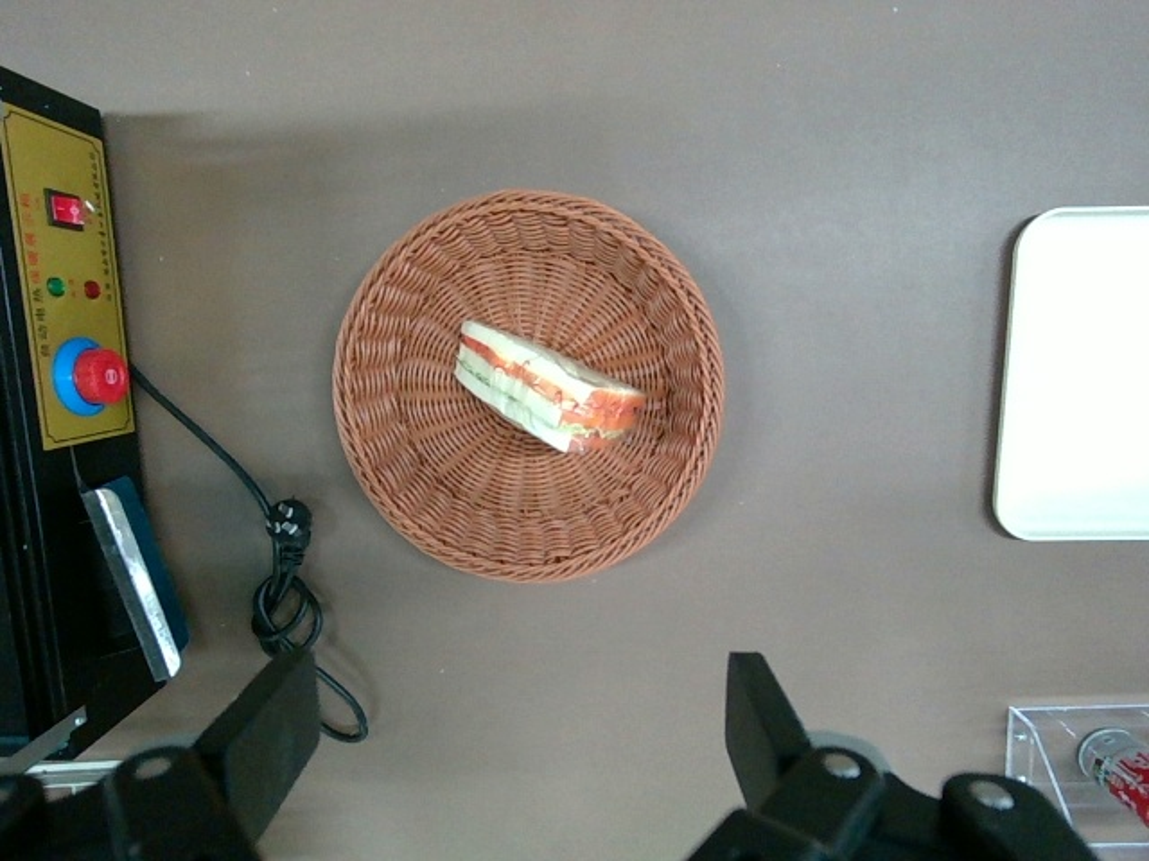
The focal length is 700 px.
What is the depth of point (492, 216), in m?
0.504
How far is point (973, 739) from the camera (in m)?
0.609
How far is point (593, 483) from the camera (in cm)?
56.6
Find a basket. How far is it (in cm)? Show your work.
Position in the image: (557, 269)
Edge pixels: (334, 385), (722, 385)
Apparent size = 722 − 334 = 388 px
Real size ≈ 29.0 cm
Distance from the camera = focal length × real size / apparent size = 700 × 29.0 / 388 = 52.3 cm
